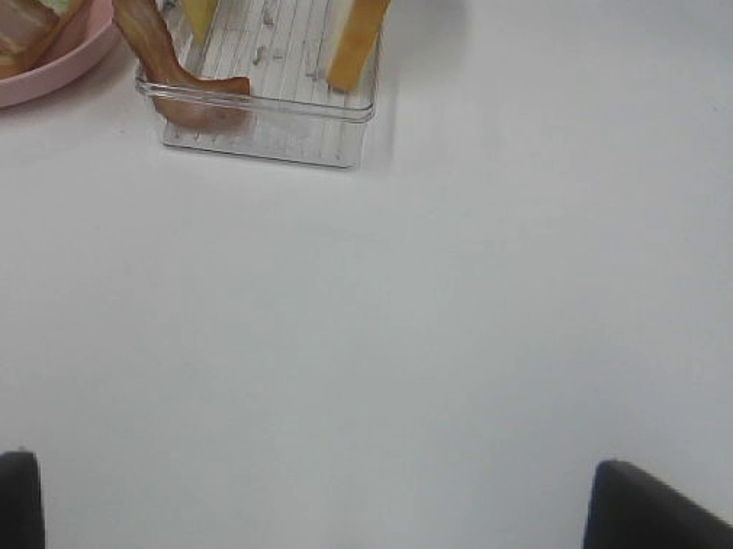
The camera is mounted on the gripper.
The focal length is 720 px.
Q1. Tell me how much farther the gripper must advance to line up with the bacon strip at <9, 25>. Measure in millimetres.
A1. approximately 373 mm

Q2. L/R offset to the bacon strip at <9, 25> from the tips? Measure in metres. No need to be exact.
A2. left 0.18 m

